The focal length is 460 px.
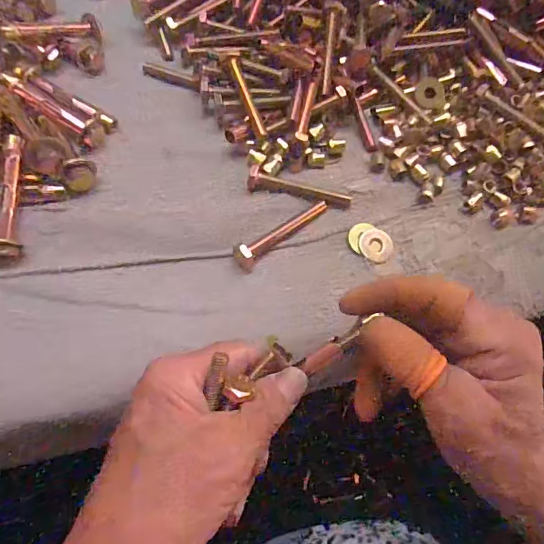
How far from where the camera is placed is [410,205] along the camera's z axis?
0.936 feet

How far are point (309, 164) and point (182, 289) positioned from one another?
0.372 feet

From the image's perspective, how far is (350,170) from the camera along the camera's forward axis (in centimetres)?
29.0

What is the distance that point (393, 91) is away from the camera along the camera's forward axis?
12.03 inches

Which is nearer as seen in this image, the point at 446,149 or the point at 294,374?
the point at 294,374

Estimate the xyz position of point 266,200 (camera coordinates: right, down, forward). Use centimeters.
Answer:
(-0.3, -4.3, 27.6)

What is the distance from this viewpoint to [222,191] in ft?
0.908

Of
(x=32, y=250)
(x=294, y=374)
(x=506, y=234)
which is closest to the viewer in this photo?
(x=294, y=374)

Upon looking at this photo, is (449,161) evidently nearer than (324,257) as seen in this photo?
No

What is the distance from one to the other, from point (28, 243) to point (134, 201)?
5.8 centimetres

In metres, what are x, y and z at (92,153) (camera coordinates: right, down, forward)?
(-0.105, -0.070, 0.274)

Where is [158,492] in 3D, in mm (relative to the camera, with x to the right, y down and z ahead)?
(-41, 79, 172)

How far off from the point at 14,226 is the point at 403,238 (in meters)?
0.215

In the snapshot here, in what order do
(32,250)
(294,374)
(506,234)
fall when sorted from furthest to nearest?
(506,234) > (32,250) > (294,374)

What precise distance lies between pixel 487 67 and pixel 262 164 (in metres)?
0.175

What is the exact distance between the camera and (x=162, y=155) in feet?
0.934

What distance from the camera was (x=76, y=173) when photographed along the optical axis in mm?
258

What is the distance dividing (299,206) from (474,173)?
0.118m

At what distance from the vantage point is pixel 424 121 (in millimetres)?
296

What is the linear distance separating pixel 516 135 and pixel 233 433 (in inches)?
9.94

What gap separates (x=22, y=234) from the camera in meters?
0.244

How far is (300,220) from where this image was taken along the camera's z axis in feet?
0.885

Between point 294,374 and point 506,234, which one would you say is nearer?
point 294,374
